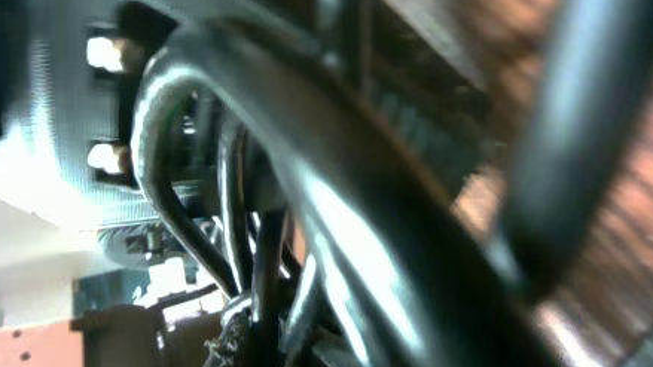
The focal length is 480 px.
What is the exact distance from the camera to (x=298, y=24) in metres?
0.068

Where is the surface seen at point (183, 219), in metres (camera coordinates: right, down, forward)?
(-0.027, 0.007, 0.089)

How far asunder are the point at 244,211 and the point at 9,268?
3139mm

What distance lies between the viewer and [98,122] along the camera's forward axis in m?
0.076

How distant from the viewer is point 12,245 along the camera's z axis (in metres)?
2.615

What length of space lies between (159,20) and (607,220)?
75mm

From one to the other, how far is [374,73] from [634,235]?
4.5 centimetres

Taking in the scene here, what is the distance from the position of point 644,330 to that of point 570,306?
0.014 m

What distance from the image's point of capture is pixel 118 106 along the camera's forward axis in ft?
0.242

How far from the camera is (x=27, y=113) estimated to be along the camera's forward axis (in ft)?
0.237

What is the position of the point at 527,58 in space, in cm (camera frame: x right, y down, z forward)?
(3.5, -2.2, 8.6)

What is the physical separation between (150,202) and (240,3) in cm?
4.1

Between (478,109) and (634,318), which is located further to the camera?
(478,109)

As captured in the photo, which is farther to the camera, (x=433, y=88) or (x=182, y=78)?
(x=433, y=88)

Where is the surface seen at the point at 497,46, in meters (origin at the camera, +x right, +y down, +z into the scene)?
(0.032, -0.026, 0.092)

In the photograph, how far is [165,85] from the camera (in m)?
0.071

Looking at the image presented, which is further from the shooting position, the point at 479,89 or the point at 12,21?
the point at 479,89

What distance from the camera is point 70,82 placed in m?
0.070

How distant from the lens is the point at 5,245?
260.8 cm

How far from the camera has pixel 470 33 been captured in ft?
0.323

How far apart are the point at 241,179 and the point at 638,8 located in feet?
0.212
